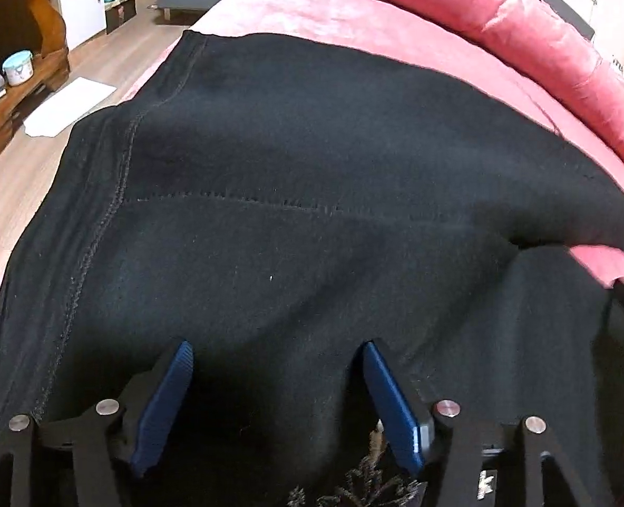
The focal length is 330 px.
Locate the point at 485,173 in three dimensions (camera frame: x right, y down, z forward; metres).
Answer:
(0.112, -0.050, 0.181)

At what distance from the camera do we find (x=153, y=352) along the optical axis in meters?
0.102

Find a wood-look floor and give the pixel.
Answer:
[0, 183]

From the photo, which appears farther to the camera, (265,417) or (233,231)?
(233,231)

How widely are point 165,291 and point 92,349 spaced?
0.123 feet

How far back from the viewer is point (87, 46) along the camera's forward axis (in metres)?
0.911

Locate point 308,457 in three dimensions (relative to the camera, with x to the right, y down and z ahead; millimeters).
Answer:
(1, 71, 97)

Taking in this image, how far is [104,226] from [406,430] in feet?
0.450

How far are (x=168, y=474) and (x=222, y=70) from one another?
0.763 feet

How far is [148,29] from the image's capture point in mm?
1143

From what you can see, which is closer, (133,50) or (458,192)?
(458,192)

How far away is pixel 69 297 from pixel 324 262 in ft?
0.349

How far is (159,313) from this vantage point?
0.357 feet

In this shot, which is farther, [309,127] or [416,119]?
[416,119]

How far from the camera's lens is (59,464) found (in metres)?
0.051

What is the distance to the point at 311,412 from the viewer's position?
0.105 metres

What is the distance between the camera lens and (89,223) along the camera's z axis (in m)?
0.118

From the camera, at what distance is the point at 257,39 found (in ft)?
0.733
